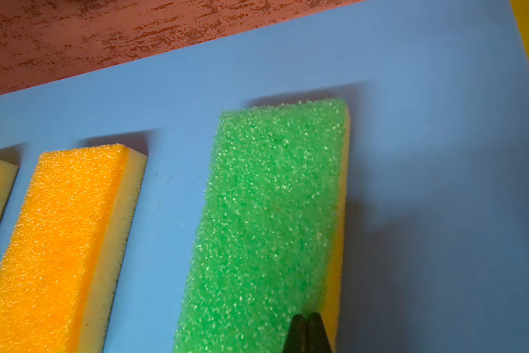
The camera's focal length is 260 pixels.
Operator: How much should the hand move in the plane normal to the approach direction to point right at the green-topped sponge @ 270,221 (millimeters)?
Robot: 12 millimeters to the left, 25 millimeters up
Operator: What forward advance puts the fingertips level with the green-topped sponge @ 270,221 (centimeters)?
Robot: 3.1 centimeters
